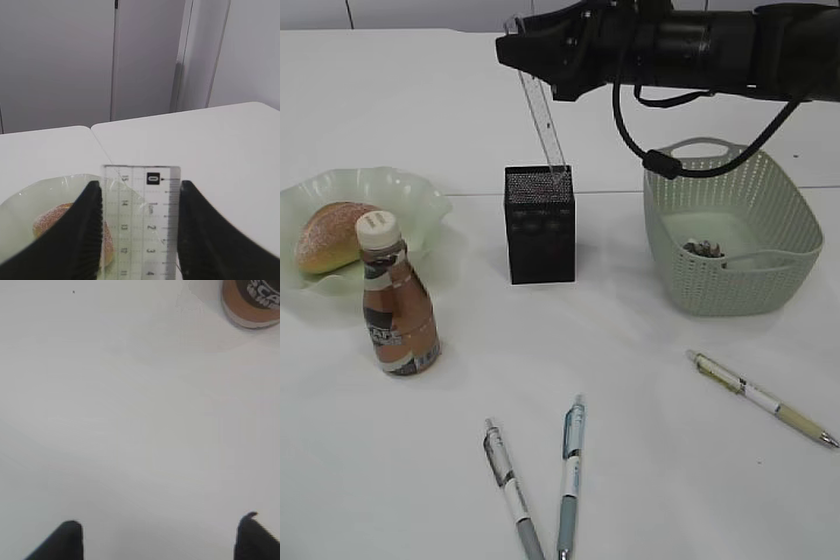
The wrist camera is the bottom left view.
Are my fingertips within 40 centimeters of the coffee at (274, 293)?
yep
